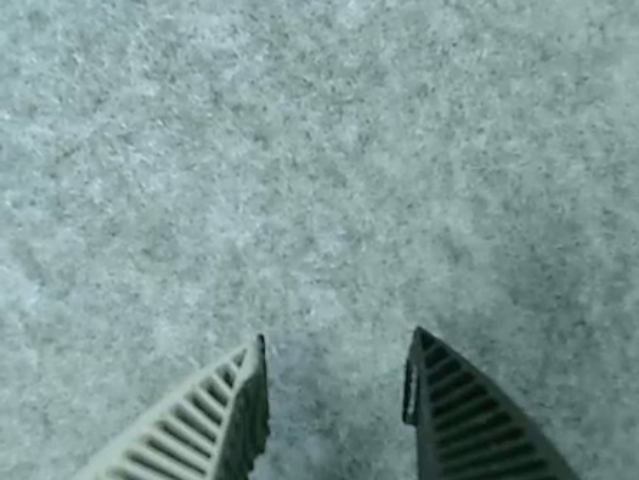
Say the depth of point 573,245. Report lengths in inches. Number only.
5.6
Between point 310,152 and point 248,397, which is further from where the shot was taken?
point 310,152
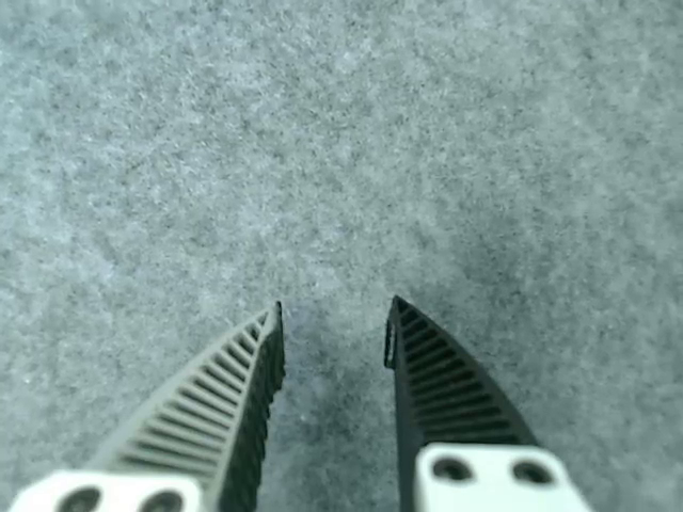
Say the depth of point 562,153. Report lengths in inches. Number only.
5.8
